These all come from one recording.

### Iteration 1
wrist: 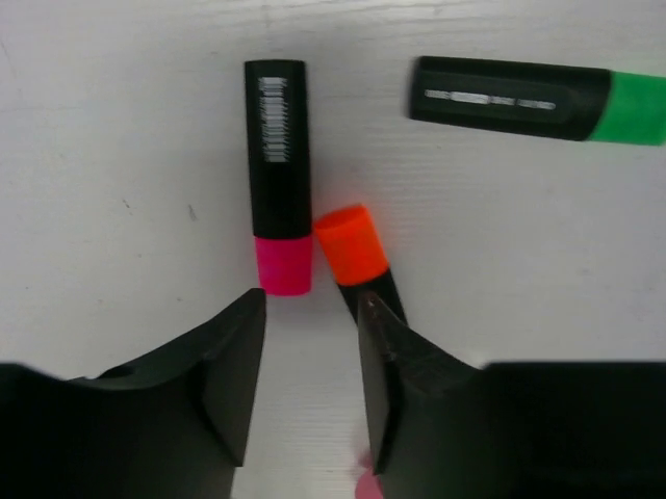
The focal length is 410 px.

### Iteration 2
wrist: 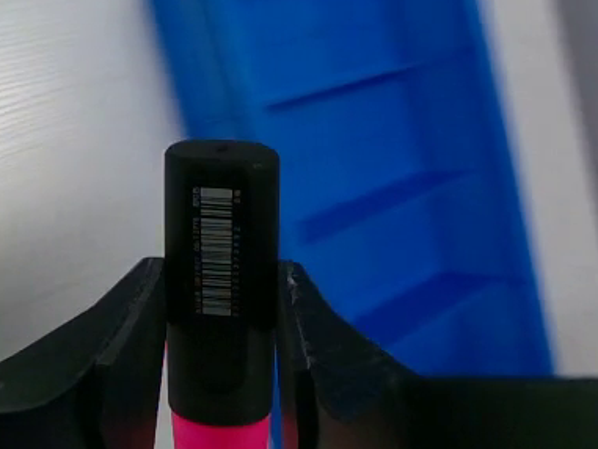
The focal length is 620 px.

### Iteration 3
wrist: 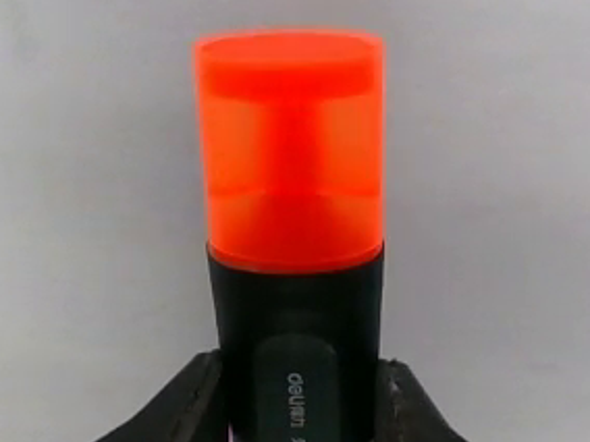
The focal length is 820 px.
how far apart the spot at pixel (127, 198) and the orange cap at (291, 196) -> It comes to 98 millimeters.
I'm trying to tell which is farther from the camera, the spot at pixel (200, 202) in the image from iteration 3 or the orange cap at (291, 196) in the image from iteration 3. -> The spot at pixel (200, 202) in the image from iteration 3 lies farther out.
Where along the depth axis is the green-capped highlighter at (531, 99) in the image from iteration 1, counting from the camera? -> The depth is 155 millimeters.
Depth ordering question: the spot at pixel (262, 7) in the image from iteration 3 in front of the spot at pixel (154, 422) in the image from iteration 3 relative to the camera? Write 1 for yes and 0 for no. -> 0
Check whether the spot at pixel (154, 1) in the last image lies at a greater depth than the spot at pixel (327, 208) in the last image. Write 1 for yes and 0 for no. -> 1
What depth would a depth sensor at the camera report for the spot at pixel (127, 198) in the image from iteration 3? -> The camera is 208 millimeters from the spot at pixel (127, 198) in the image from iteration 3.
